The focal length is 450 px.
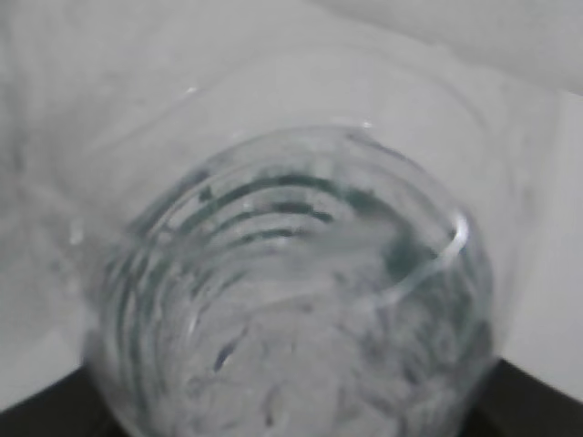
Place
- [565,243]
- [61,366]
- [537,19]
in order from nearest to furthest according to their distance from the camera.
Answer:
1. [61,366]
2. [565,243]
3. [537,19]

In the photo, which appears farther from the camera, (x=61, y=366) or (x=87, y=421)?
(x=61, y=366)

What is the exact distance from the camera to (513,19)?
1.264ft

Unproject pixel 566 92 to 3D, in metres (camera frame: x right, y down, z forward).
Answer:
(0.243, -0.098, 0.402)

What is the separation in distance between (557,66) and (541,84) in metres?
0.02

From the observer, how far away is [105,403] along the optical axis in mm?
68

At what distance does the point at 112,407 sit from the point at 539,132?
37.3cm

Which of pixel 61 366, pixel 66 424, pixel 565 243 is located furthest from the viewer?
pixel 565 243

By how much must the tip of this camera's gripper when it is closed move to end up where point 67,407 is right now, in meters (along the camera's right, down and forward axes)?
(-0.032, 0.005, -0.055)

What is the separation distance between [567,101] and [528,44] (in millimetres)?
61

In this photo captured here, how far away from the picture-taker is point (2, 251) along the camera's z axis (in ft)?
0.81

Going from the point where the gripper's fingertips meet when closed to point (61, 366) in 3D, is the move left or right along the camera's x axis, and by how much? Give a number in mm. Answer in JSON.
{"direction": "left", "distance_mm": 107}

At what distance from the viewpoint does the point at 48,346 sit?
216mm

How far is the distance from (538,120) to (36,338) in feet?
1.24

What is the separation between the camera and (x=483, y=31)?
40.0 cm

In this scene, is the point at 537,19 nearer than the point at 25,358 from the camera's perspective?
No

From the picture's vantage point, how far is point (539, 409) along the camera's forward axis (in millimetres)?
63

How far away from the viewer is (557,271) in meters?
0.27

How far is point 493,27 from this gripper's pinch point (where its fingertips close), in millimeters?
372

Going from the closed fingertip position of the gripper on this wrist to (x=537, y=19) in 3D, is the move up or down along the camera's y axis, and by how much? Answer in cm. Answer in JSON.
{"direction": "up", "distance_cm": 17.8}

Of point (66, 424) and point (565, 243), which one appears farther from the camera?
point (565, 243)

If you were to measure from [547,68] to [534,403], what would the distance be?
0.41 m

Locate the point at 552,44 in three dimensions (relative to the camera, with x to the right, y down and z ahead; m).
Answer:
(0.220, -0.135, 0.383)

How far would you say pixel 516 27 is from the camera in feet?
1.27

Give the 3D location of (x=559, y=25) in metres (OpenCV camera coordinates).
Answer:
(0.220, -0.146, 0.372)

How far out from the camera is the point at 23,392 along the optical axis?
201 mm
